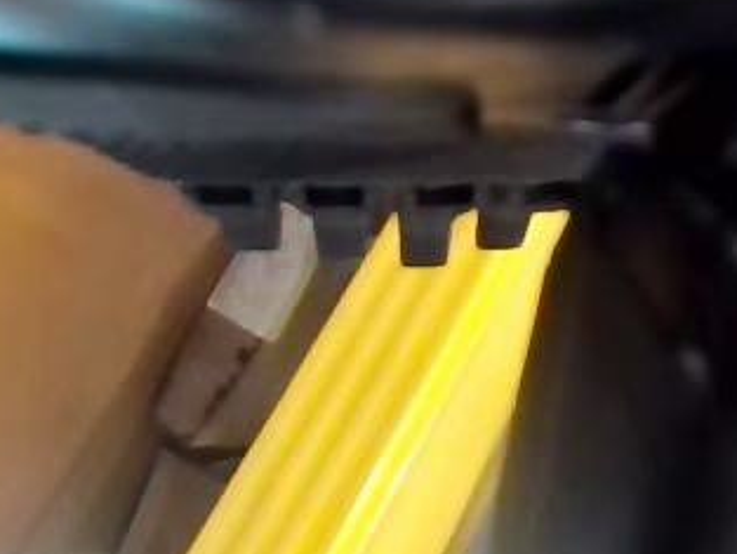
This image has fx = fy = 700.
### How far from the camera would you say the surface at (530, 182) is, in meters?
About 0.084 m

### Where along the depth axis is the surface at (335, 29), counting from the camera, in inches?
About 1.9 in

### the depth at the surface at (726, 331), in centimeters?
About 4.5 cm

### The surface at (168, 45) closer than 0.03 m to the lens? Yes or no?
No

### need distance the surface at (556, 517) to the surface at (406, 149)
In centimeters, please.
About 3.7 cm

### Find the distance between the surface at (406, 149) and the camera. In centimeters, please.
About 7.0 cm

